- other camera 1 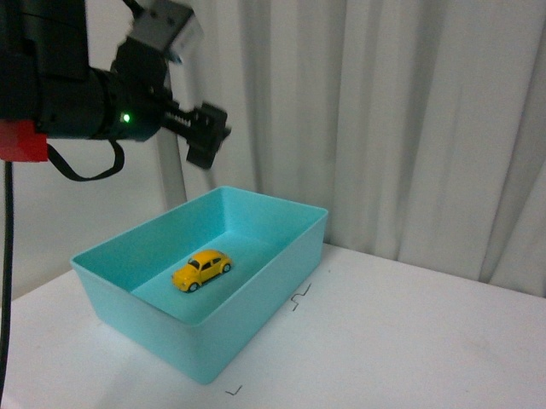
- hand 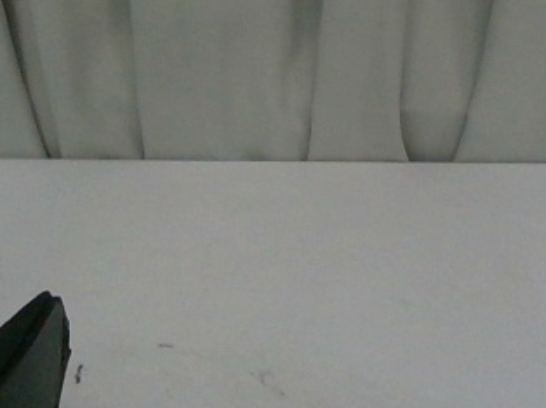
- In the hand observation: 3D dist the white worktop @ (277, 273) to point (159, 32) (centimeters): 20.6
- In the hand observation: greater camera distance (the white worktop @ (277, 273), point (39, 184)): point (39, 184)
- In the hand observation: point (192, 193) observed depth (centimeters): 58.8
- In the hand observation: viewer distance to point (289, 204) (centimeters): 57.7
